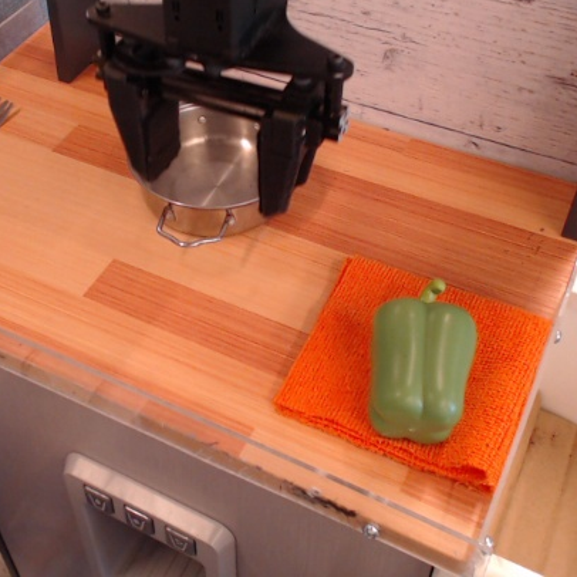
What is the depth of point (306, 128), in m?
0.30
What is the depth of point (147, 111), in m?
0.33
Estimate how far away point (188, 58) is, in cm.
29.5
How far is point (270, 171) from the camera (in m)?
0.31
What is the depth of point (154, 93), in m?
0.32
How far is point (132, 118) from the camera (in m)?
0.32
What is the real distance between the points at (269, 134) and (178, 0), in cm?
5.4
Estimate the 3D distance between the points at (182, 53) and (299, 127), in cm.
4.7
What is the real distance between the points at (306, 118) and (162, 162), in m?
0.08
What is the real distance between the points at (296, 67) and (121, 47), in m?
0.07
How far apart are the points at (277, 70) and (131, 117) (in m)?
0.07
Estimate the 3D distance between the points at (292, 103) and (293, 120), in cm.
0.8
